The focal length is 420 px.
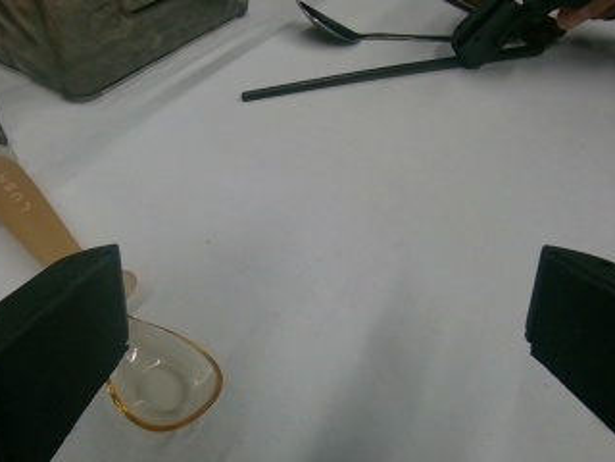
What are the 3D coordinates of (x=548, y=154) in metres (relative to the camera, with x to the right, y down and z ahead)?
(0.133, -0.042, 0.236)

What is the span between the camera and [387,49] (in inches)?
11.20

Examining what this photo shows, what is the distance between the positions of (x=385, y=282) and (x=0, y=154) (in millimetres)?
154

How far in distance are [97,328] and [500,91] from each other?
27.9 centimetres

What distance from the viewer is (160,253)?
0.154 m

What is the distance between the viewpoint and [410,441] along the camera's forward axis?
12.7 centimetres

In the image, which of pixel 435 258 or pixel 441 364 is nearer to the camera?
pixel 441 364

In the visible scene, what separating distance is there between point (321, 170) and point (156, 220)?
79 mm

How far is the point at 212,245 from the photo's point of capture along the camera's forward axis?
0.160m

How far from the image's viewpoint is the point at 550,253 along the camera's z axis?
0.080 meters

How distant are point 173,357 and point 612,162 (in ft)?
0.830

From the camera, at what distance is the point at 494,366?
14.8 centimetres

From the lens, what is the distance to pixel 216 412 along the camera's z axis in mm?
122

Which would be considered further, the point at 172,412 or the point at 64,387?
the point at 172,412

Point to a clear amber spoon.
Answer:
[160,384]

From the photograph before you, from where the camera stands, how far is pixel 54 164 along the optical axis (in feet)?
0.562

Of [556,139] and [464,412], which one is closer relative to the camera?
[464,412]

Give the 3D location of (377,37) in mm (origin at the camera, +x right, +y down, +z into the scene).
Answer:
(49, -135, 293)
